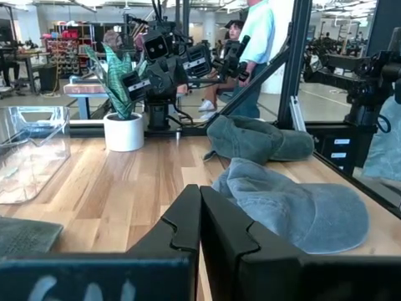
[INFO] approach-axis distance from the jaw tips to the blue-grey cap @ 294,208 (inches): 8
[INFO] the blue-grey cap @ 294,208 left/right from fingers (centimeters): 14 to the right
